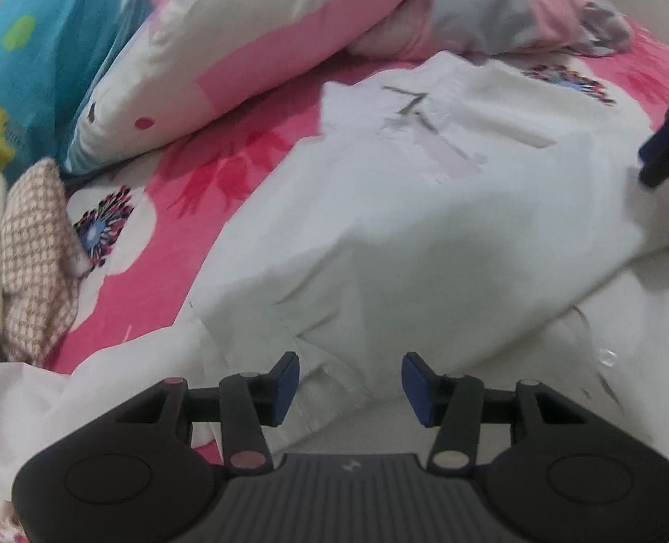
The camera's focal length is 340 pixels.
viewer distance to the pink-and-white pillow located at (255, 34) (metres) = 0.250
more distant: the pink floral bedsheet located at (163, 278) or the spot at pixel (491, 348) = pink floral bedsheet located at (163, 278)
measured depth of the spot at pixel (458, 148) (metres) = 0.266
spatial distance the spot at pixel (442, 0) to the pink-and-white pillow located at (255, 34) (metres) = 0.217
